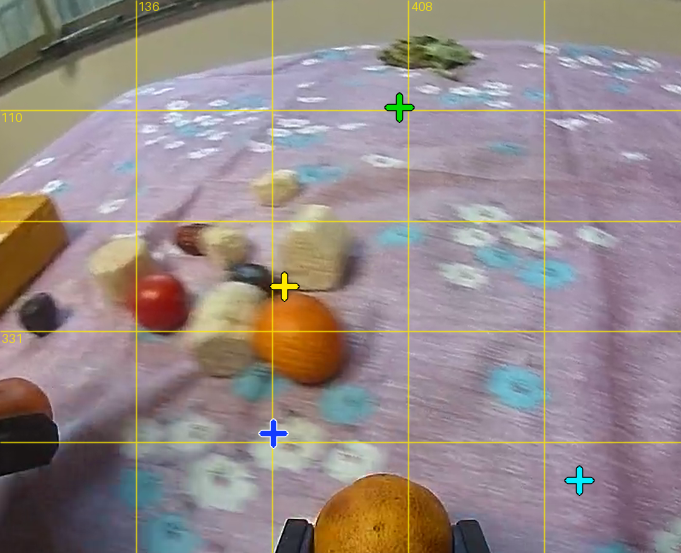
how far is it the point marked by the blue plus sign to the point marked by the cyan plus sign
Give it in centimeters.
10.9
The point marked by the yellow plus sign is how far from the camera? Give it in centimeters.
25.4
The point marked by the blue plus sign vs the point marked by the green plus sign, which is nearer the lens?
point marked by the blue plus sign
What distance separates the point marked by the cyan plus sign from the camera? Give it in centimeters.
14.6
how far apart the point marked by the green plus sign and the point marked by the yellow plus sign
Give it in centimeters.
26.4
